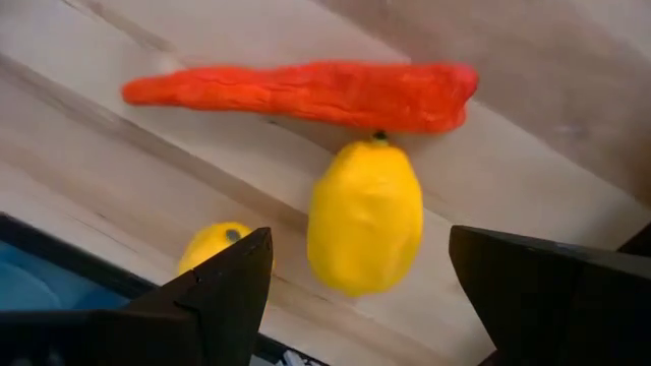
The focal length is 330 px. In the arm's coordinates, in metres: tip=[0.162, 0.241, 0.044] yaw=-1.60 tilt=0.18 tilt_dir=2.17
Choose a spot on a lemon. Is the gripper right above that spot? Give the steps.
Lemon: pixel (363, 216)
Where the gripper would land: (366, 215)
Offset right in the image ≈ -0.001 m
Offset up in the image ≈ 0.000 m
Image right, in the arm's axes = (cos(yaw), sin(yaw)) = (cos(-1.60), sin(-1.60)) = (-0.029, -1.000)
Image up, in the arm's axes = (-sin(yaw), cos(yaw)) = (1.000, -0.029)
Move = offset right × image right + offset up × image up = -0.001 × (-0.029, -1.000) + 0.000 × (1.000, -0.029) = (0.000, 0.001) m
New position = tip + move = (0.162, 0.241) + (0.000, 0.001) = (0.162, 0.242) m
Distance to move = √(0.000² + 0.001²) = 0.001 m
Lined up (within 0.02 m)? 0.001 < 0.02, so yes
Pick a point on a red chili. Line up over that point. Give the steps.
Red chili: pixel (304, 96)
Where the gripper would land: (366, 215)
Offset right in the image ≈ -0.026 m
Offset up in the image ≈ 0.039 m
Image right, in the arm's axes = (cos(yaw), sin(yaw)) = (cos(-1.60), sin(-1.60)) = (-0.029, -1.000)
Image up, in the arm's axes = (-sin(yaw), cos(yaw)) = (1.000, -0.029)
Move = offset right × image right + offset up × image up = -0.026 × (-0.029, -1.000) + 0.039 × (1.000, -0.029) = (0.040, 0.025) m
New position = tip + move = (0.162, 0.241) + (0.040, 0.025) = (0.202, 0.266) m
Distance to move = √(0.040² + 0.025²) = 0.047 m
Already lined up (within 0.02 m)? 0.047 ≥ 0.02, so no
